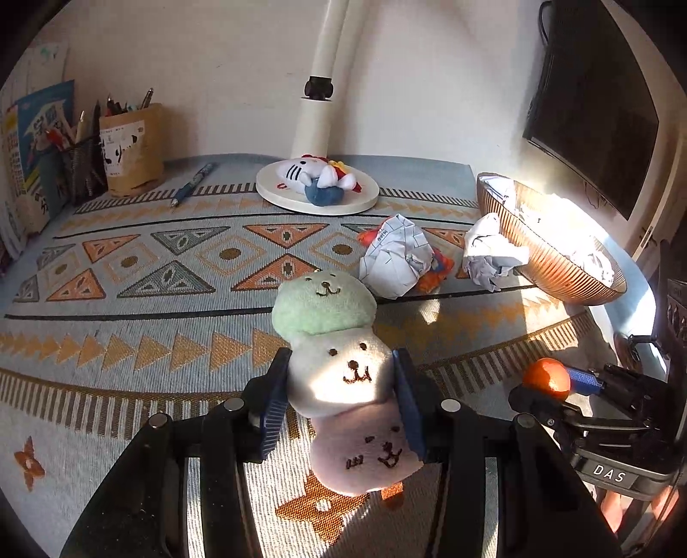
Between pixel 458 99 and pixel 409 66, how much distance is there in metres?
0.116

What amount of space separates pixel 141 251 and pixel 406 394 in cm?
24.6

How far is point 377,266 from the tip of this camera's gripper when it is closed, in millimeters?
75

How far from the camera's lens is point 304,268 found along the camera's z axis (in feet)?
0.701

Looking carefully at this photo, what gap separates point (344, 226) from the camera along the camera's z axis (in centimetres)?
27.2

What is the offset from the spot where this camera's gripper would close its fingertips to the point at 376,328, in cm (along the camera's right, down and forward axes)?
(2.5, -0.6, 5.1)

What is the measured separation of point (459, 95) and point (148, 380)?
56.4 cm

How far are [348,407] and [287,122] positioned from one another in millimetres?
395

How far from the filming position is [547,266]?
20.1cm

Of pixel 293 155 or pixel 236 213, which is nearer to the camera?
pixel 236 213

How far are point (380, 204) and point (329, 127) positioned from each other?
12.3cm

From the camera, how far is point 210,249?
0.694ft

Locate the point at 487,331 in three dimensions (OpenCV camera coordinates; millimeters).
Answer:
(124, 38, 196)

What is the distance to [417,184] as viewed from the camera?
0.410 m

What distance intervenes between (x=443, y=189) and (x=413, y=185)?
2.47 inches

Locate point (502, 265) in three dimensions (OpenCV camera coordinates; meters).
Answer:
(0.148, -0.019, 0.209)

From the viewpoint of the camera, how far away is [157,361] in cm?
13.0

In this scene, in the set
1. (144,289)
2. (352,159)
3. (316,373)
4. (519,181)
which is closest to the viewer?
(316,373)

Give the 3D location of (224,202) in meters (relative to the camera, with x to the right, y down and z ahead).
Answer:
(-0.134, -0.097, 0.273)

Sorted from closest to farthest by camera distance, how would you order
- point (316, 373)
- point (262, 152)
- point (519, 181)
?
point (316, 373), point (262, 152), point (519, 181)

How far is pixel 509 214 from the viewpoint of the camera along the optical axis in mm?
221

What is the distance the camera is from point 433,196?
394 millimetres

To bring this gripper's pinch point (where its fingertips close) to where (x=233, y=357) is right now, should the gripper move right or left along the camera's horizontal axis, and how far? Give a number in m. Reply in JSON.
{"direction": "left", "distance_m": 0.064}

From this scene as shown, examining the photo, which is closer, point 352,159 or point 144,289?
point 144,289

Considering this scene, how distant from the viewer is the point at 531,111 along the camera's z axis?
294 millimetres

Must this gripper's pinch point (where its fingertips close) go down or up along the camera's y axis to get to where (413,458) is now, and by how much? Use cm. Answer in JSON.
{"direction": "down", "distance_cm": 3.3}

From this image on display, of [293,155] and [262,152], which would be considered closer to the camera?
[293,155]
